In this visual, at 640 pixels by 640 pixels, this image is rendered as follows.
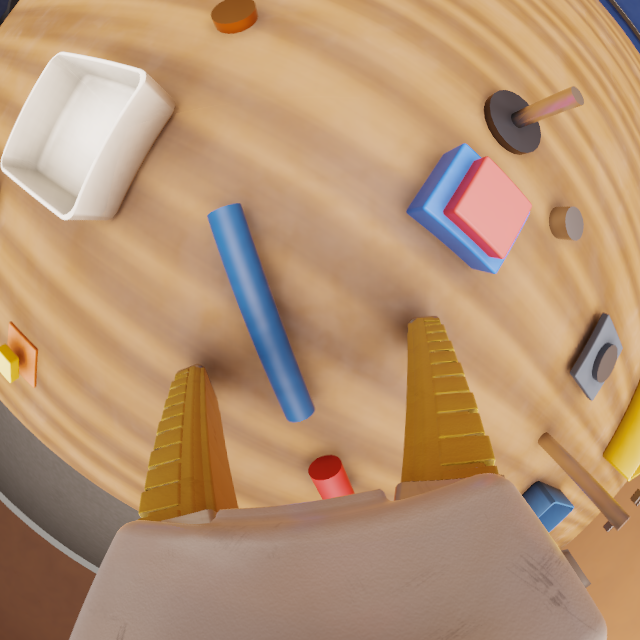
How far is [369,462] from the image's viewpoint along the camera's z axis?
20.7cm

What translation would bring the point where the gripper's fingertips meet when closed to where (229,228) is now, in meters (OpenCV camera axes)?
(-0.039, -0.072, -0.032)

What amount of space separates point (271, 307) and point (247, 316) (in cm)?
1.4

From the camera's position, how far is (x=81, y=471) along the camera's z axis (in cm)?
20.6

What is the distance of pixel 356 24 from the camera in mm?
116

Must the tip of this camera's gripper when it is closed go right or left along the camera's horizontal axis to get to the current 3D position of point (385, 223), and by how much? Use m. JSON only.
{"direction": "right", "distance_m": 0.045}

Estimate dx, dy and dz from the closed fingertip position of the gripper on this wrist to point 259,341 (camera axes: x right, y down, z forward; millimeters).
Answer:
(-26, -14, -14)

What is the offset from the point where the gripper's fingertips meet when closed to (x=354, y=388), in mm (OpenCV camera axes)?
(30, 20, 20)

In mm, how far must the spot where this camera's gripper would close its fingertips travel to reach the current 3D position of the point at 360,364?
37

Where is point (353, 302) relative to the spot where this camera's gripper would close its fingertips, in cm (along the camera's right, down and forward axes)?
(2.7, -3.6, 0.3)

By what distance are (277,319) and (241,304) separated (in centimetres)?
2.1

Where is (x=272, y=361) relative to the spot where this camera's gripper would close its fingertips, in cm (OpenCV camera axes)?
(-1.9, -0.3, -1.2)

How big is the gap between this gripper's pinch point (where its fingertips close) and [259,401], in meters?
0.049

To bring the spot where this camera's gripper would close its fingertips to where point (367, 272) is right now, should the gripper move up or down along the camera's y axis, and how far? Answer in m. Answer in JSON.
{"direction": "up", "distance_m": 0.054}

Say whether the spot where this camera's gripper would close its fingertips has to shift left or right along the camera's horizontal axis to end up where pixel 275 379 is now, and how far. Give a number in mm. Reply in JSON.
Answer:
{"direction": "left", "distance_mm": 18}

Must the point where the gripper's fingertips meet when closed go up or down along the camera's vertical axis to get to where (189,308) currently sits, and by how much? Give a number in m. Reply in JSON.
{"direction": "up", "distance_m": 0.033}

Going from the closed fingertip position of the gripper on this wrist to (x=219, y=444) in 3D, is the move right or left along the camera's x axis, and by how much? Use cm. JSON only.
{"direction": "left", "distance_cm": 3.6}

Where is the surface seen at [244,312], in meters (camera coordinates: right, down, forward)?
(-0.040, -0.004, 0.149)

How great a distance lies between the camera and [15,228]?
13.4cm

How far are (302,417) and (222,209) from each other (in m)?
0.126
